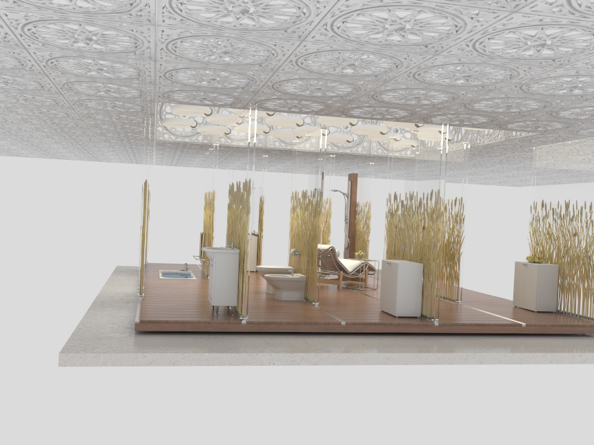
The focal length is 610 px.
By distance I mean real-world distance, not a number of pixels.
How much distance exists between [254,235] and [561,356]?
7.91m

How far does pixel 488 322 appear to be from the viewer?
8131 mm

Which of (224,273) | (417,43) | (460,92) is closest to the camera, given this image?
(417,43)

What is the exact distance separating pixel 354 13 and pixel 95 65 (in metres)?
3.24

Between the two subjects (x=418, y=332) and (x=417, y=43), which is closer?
(x=417, y=43)

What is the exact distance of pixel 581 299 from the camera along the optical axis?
8902mm

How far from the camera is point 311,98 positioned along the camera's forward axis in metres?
7.76

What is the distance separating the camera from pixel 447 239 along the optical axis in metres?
10.3

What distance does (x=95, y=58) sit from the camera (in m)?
6.16

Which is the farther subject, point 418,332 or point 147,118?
point 147,118

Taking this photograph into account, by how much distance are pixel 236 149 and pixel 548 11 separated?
187 inches

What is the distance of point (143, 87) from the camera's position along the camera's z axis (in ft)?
24.6

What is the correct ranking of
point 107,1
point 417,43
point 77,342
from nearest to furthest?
point 107,1
point 417,43
point 77,342

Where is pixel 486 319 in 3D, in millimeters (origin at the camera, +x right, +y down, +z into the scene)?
(2590, 1325, 8426)

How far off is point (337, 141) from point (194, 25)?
29.7ft

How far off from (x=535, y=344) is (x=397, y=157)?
10.9ft

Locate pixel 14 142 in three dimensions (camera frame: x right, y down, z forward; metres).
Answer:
(-6.90, -1.97, 14.79)

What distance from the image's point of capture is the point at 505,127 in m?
9.50

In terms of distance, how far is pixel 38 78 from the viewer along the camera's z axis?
7207 millimetres

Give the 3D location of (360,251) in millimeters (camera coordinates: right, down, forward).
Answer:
(1170, 543, 11333)

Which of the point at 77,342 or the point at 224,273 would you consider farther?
the point at 224,273

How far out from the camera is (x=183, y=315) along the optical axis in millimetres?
7535

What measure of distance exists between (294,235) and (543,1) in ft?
21.5
